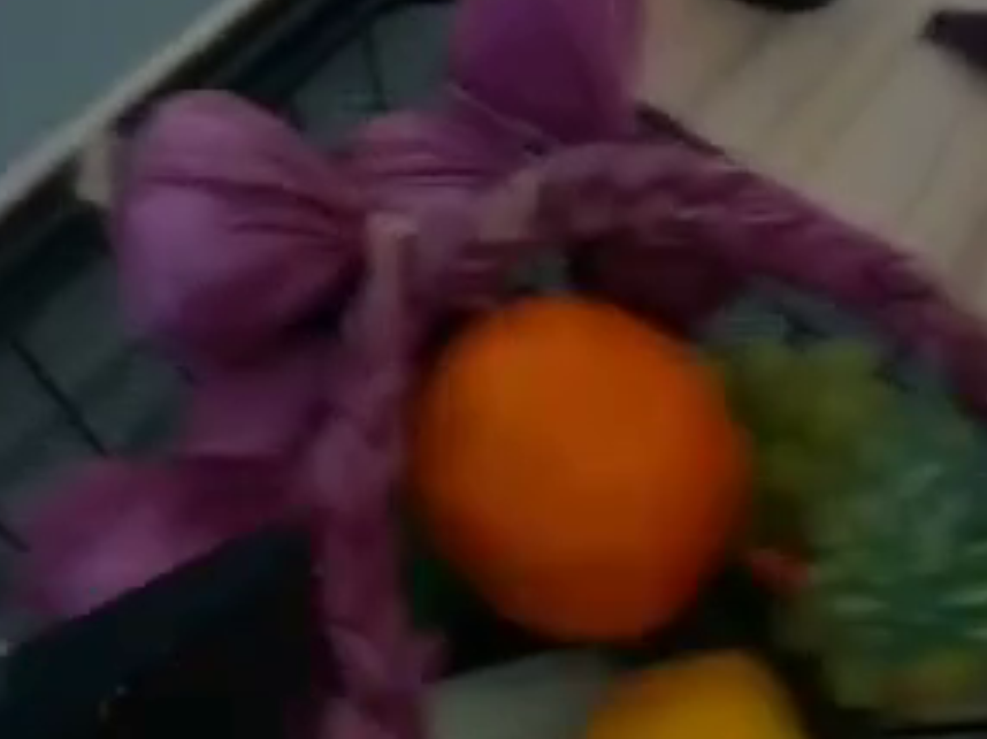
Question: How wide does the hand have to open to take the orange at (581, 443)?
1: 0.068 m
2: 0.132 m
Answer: 1

